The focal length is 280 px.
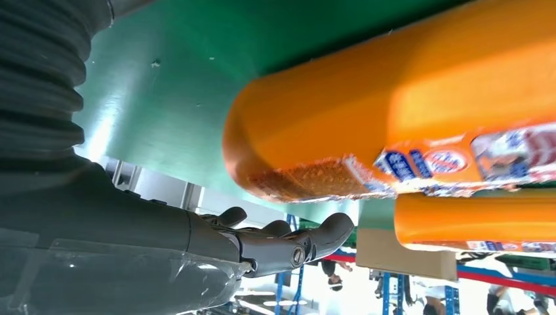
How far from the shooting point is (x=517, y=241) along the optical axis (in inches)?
11.35

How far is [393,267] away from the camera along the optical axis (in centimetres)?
71.9

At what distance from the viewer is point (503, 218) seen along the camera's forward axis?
0.288 metres

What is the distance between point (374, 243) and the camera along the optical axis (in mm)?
759

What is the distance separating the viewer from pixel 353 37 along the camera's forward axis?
147 millimetres

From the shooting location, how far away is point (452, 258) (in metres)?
0.674

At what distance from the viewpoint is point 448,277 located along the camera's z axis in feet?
2.148

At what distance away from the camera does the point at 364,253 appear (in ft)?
2.520

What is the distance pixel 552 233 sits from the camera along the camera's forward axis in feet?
0.880
